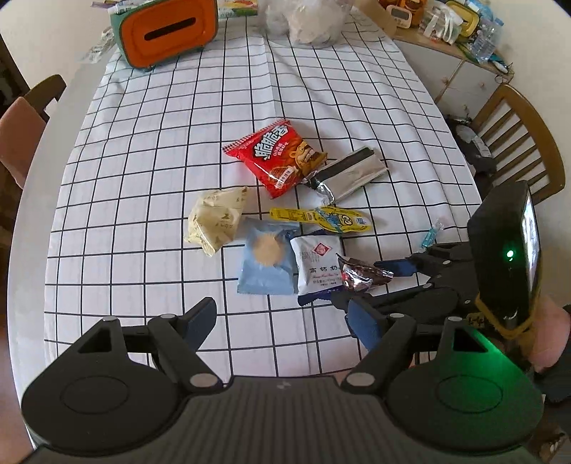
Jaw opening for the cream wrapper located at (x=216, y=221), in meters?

0.052 m.

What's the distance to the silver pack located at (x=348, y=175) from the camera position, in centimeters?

32.6 cm.

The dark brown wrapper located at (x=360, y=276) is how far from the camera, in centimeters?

26.3 cm.

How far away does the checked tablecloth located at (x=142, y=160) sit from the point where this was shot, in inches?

12.9 in.

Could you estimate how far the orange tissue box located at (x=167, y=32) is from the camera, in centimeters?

34.1 cm.

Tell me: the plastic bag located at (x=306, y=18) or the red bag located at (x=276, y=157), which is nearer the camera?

The red bag.

